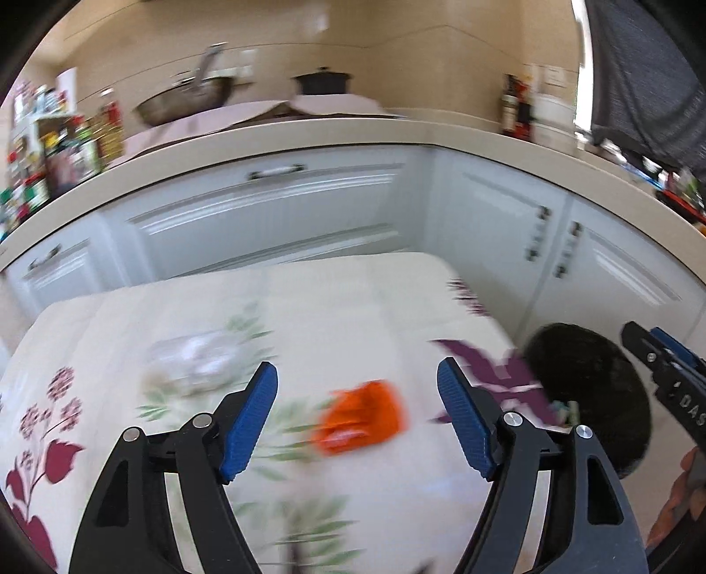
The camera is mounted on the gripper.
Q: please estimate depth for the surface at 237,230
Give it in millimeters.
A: 533 mm from the camera.
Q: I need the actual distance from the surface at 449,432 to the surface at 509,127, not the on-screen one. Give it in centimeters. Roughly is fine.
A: Somewhere around 93 cm.
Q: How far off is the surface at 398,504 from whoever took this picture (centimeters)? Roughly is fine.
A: About 13 cm.
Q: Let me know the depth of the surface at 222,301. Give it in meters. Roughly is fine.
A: I'd say 0.28 m.
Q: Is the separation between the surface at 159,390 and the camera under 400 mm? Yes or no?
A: Yes
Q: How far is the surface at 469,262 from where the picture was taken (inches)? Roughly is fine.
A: It's 26 in away.
